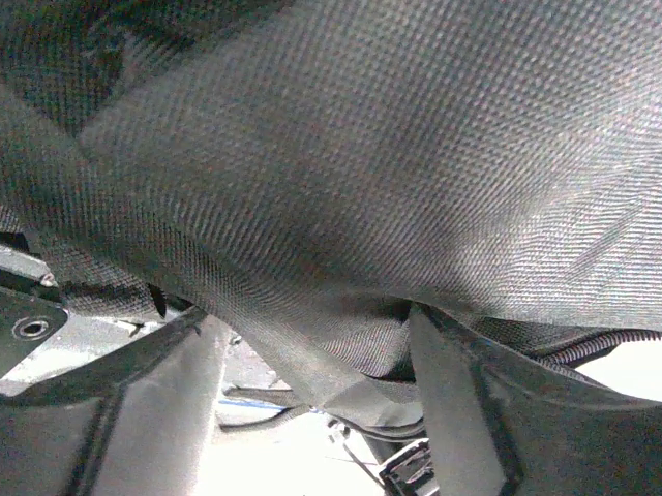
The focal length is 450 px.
Q: Check the photo: how much farther is the point at (515, 302) than the point at (660, 30)?
A: 5.5 cm
Q: Quick sanity check: the point at (170, 446) more than 20 cm out from the camera? (yes/no)
A: no
Q: Depth estimate for the point at (585, 68), please.
A: 7.9 cm
Q: What's the spatial distance between the point at (515, 302) and the point at (170, 446)?
A: 9.9 cm
Q: Tell me the distance from the viewpoint to the point at (431, 94).
A: 8.0 cm
